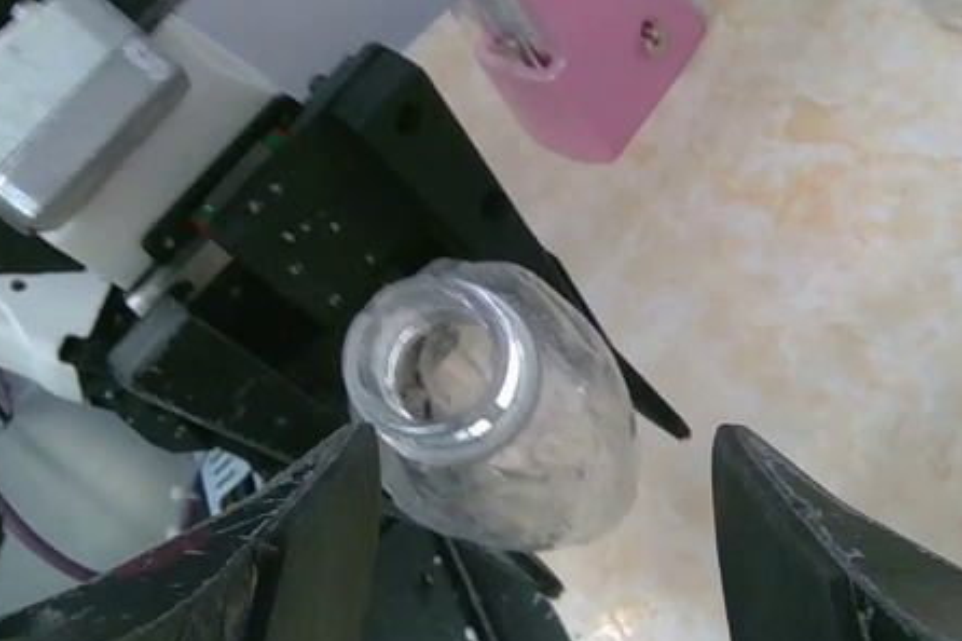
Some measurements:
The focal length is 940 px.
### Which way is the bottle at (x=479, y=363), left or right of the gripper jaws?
left

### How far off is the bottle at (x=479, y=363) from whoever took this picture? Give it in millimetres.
156 mm from the camera.

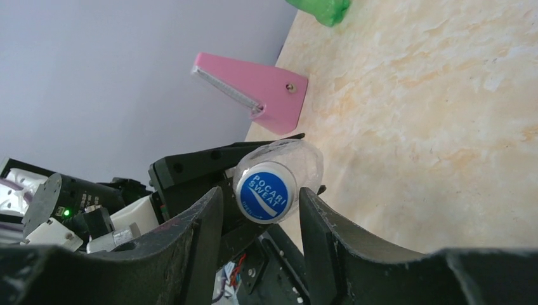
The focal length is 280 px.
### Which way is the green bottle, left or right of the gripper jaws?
right

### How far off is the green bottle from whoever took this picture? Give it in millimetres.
483 mm from the camera.

